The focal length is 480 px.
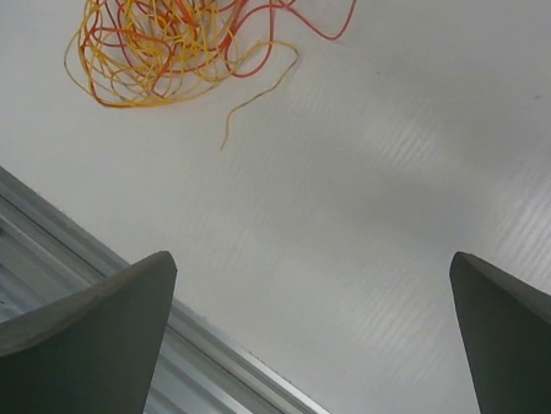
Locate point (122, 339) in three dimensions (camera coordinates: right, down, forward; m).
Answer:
(-0.036, 0.031, 0.116)

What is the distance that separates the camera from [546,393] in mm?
86

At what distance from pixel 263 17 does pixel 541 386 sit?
1.015 feet

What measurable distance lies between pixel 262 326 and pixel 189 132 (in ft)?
0.515

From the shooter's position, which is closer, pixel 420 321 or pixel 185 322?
pixel 420 321

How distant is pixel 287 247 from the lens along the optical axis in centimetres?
35.2

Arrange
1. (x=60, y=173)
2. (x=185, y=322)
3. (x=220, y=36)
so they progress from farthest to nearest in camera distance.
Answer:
1. (x=60, y=173)
2. (x=185, y=322)
3. (x=220, y=36)

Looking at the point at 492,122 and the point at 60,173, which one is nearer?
the point at 492,122

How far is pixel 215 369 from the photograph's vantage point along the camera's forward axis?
1.265 feet

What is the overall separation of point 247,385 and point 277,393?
2.6 cm

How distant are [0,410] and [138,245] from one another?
13.07 inches

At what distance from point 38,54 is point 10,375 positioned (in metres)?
0.401

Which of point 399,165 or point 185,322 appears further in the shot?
point 185,322

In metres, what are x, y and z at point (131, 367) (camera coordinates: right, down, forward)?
(-0.035, 0.039, 0.121)

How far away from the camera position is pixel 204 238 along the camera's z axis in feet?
1.231

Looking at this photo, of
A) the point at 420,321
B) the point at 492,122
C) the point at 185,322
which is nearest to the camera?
the point at 492,122

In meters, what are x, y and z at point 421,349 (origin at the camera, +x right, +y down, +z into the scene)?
(0.103, 0.099, 0.328)

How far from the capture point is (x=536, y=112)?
28.8 cm

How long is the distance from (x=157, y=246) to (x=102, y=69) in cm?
14.6

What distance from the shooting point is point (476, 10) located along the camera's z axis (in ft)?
0.962

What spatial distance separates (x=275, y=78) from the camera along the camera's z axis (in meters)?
0.342

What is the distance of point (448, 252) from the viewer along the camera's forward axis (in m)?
0.315

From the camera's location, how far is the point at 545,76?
28.4 cm
